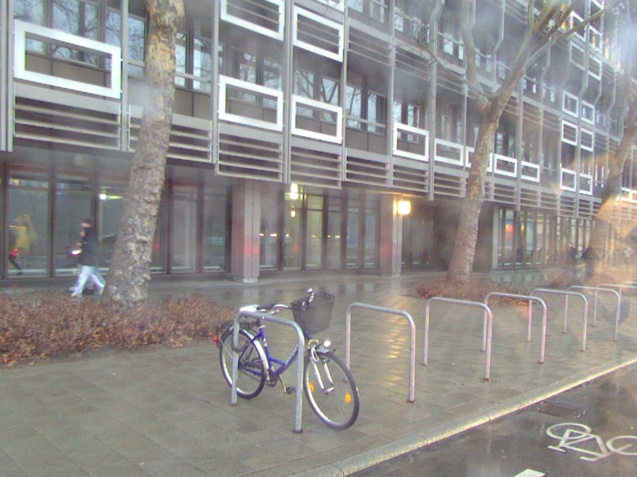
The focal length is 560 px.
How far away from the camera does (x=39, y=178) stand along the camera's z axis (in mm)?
17419

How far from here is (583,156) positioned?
35675 millimetres

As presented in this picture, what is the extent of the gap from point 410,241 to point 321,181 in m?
11.6

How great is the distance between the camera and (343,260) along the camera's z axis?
24.3 meters

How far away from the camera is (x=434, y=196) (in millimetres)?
23922

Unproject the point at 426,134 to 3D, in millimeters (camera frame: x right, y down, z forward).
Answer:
(4021, -3725, 21251)

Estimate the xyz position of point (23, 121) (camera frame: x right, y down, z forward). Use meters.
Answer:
(-5.84, -2.24, 10.82)

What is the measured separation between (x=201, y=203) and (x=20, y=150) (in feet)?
35.2

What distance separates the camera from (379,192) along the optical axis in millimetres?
22532

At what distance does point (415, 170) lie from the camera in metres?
20.9

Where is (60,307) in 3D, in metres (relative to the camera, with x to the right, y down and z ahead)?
(-3.78, 0.98, 7.97)

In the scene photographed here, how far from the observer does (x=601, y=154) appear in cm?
3862

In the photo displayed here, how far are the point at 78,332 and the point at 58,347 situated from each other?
1.46ft

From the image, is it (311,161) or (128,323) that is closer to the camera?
(128,323)

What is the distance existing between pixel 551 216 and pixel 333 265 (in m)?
15.7

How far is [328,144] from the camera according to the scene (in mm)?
17265

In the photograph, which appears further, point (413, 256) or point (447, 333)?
point (413, 256)

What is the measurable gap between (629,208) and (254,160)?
34.9 m

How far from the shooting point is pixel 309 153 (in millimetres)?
16575

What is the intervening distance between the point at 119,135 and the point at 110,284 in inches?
199

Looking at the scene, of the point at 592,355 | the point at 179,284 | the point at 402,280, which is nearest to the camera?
the point at 592,355

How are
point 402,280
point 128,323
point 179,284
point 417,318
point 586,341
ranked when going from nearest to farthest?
point 128,323 → point 586,341 → point 417,318 → point 179,284 → point 402,280

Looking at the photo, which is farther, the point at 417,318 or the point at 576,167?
the point at 576,167
